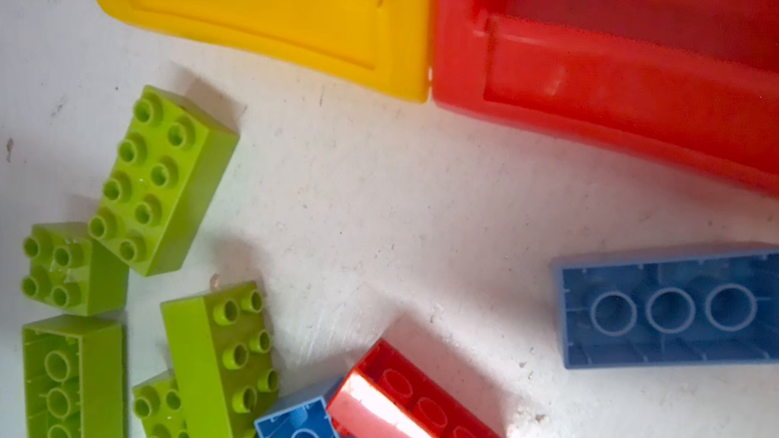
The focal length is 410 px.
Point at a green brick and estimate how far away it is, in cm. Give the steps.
Pixel: (176, 148)
Edges: (124, 261), (194, 105)
Size in the image = sqrt((194 - 124)^2 + (261 - 105)^2) = 171 px
Actual size ≈ 6.5 cm
Distance from the camera = focal length * actual size / size in the image = 410 * 6.5 / 171 = 15.6 cm
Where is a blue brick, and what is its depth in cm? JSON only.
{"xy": [690, 304], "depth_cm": 12.2}
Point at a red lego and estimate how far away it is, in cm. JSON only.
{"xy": [413, 426], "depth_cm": 13.7}
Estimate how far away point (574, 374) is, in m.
0.152
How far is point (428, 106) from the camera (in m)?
0.152
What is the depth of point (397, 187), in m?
0.158
